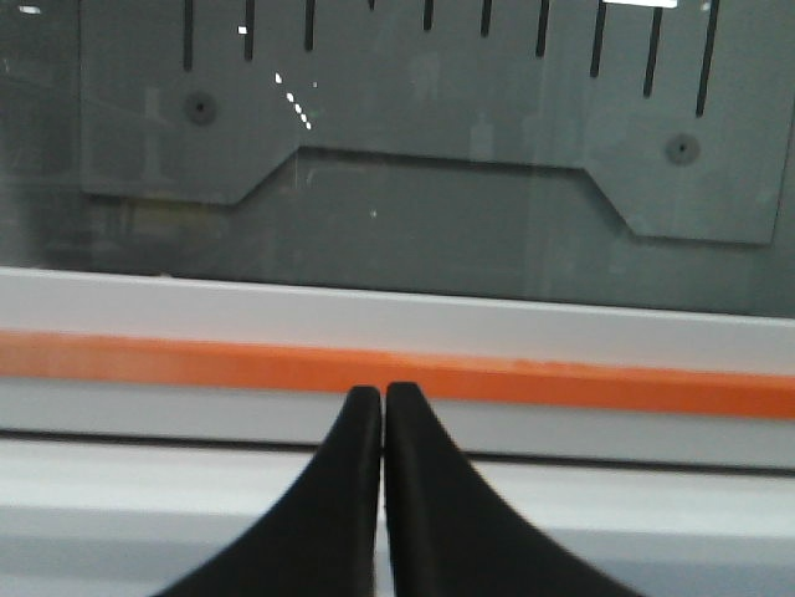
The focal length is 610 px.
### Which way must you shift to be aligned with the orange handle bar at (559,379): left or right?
right

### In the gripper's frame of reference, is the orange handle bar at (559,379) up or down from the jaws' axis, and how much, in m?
down 0.131 meters

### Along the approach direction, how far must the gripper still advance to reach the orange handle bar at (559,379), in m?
0.226 meters

